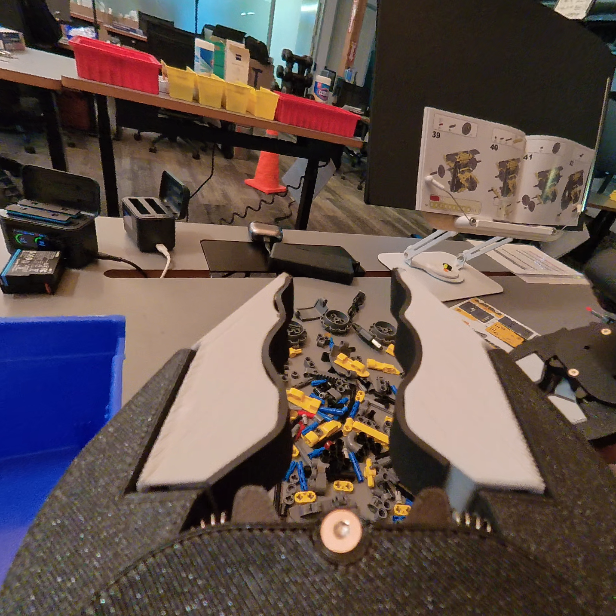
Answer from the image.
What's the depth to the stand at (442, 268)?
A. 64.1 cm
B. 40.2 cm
A
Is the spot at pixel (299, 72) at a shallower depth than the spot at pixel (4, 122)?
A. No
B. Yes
A
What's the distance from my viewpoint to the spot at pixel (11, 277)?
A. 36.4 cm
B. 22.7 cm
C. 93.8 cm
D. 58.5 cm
A
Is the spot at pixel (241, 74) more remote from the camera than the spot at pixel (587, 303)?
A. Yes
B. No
A
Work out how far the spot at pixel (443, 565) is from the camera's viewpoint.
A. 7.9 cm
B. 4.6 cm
B
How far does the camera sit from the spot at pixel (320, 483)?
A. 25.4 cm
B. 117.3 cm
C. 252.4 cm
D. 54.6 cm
A
